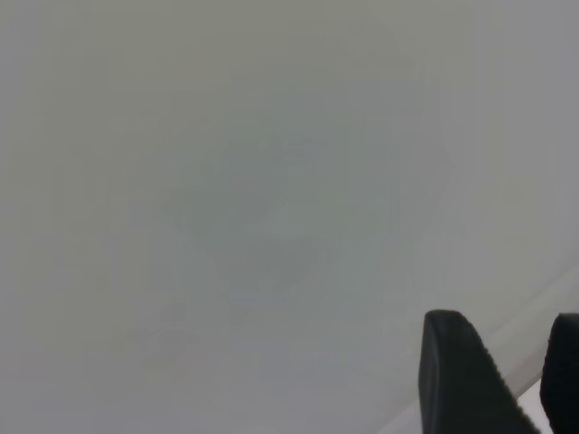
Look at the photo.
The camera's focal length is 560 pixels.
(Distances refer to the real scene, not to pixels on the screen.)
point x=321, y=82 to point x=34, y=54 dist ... 7.9 in
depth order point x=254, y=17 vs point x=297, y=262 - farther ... point x=297, y=262
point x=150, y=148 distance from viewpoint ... 15.4 in
